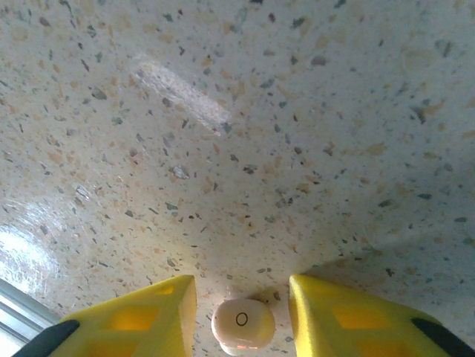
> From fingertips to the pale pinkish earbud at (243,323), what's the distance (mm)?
11 mm.
